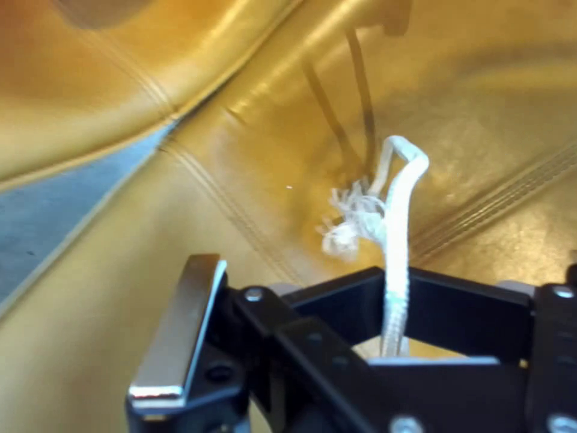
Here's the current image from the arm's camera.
The camera sees the surface at (479,307) at a depth of 0.13 m.
A string stretched from the surface at (82,276) to the surface at (262,218) would measure 0.15 m.
Relative to the camera, the surface at (183,110) sits at a depth of 0.33 m.
Judging by eye, the surface at (262,218) is 0.36 m from the camera.
In the comparison between the surface at (82,276) and the surface at (565,243), the closer to the camera is the surface at (82,276).
